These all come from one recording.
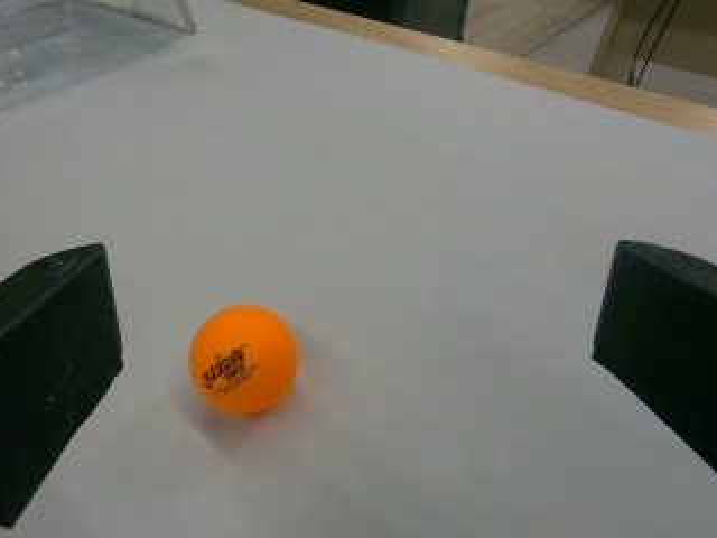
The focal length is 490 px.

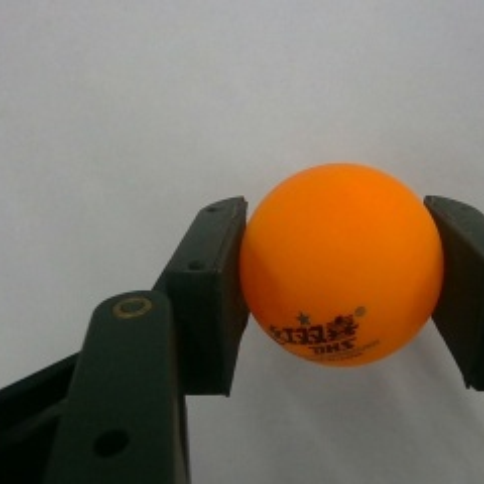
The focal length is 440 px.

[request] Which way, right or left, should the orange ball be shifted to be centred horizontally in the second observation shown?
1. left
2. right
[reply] 1
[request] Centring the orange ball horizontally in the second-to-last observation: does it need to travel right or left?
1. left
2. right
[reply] 2
